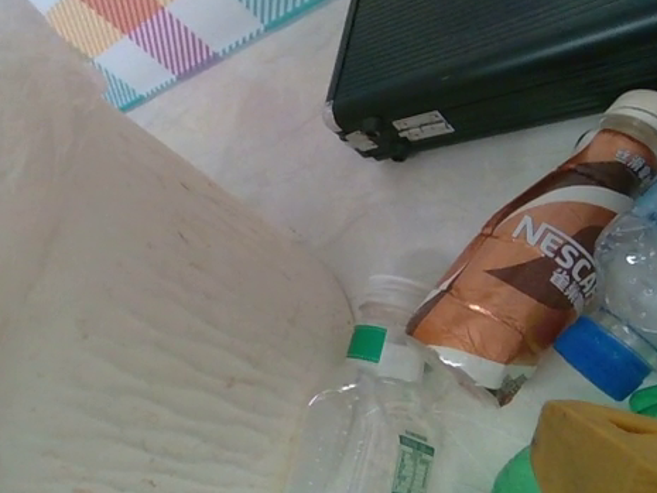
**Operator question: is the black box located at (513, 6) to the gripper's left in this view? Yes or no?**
no

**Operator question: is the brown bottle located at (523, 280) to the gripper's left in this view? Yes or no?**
no

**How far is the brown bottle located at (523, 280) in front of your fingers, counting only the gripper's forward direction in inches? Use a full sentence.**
Along where the gripper points, the separation between its tips and the brown bottle located at (523, 280) is 5.3 inches.

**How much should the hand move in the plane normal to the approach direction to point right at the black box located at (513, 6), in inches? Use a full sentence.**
To line the gripper up with the black box located at (513, 6) in its own frame, it should move 5.5 inches to the right and 1.9 inches up.

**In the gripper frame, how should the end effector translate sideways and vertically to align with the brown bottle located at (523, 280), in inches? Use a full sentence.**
Aligning the claw with the brown bottle located at (523, 280) in the end effector's frame takes 4.5 inches to the right and 2.0 inches down.

